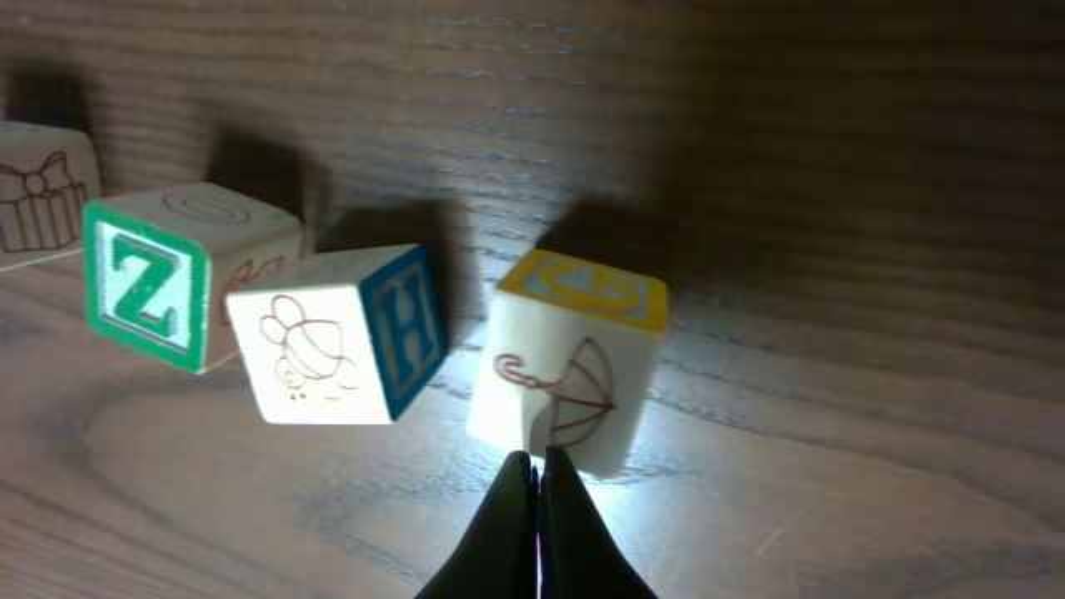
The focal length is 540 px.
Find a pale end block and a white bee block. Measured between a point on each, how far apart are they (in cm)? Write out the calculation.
Pale end block: at (578, 315), depth ~ 9.1 cm
White bee block: at (341, 340), depth ~ 10.1 cm
Offset across the image ~ 4.4 cm
Depth offset = 10.1 - 9.1 = 1.0 cm
Distance = sqrt(offset across the image**2 + depth offset**2) = sqrt(4.4**2 + 1.0**2) = 4.5 cm
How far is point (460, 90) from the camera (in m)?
0.111
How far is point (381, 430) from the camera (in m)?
0.144
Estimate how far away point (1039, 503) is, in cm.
11.0
